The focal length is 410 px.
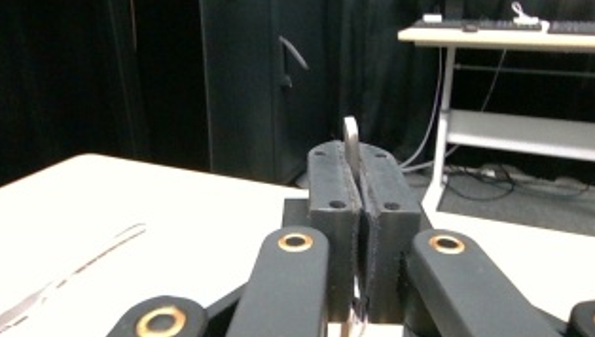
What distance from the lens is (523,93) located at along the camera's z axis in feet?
5.66

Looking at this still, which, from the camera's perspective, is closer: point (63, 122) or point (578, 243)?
point (578, 243)

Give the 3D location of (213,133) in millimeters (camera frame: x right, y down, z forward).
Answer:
(-333, -141, 1643)

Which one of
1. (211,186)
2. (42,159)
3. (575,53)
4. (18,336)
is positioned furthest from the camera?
(575,53)

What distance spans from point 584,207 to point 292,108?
1284 millimetres

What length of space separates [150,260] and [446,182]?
1.72m

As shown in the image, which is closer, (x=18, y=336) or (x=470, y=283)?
(x=470, y=283)

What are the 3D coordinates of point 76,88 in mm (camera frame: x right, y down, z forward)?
(-773, -284, 1451)

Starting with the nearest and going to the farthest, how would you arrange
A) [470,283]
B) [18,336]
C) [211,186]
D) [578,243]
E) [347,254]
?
[470,283], [347,254], [18,336], [578,243], [211,186]

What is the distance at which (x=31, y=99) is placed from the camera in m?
1.32

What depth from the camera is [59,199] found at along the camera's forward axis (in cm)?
56.2

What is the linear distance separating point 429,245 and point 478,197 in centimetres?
186.8

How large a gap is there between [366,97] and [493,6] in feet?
2.35

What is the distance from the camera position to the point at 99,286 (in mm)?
397

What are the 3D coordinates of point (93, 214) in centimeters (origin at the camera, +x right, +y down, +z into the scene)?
(-25.3, 5.7, 52.1)

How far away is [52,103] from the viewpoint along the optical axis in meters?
1.38

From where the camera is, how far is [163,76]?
5.034 ft

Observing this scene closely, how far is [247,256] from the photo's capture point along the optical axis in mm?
421

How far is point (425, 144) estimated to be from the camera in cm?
200.0

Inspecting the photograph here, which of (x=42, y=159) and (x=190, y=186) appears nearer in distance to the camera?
(x=190, y=186)

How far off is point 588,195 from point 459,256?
208.6cm

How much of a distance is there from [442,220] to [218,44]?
1268 millimetres

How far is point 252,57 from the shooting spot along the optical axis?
1.57m
